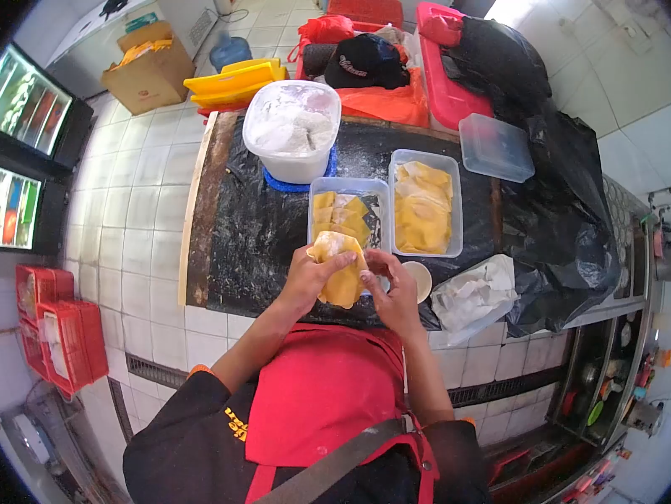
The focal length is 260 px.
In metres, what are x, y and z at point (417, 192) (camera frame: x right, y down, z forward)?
(0.184, -0.134, 0.555)

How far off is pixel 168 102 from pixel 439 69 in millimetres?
1797

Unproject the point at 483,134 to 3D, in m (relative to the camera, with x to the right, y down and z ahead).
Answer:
(0.382, -0.308, 0.544)

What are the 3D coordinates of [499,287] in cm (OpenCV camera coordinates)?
(42.7, 9.3, 57.1)

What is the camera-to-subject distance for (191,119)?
1.42 m

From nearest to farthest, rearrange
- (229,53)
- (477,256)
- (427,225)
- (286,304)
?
(286,304), (427,225), (477,256), (229,53)

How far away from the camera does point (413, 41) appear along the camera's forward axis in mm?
767

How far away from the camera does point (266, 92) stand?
40.3 centimetres

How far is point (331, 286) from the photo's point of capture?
1.308 ft

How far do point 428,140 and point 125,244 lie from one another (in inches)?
73.24

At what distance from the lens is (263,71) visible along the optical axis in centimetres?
62.9

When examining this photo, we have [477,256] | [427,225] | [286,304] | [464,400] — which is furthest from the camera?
[464,400]

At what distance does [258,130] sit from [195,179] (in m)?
0.25

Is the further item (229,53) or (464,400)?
(464,400)

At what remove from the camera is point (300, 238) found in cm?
57.2

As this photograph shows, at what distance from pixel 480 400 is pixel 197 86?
2313mm

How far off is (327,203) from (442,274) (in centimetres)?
31.9

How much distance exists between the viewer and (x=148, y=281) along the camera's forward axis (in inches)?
52.18

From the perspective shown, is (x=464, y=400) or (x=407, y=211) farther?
(x=464, y=400)

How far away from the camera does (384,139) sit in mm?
597

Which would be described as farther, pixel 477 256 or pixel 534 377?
pixel 534 377

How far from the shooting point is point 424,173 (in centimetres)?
56.6

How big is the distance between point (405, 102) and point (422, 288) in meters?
0.56
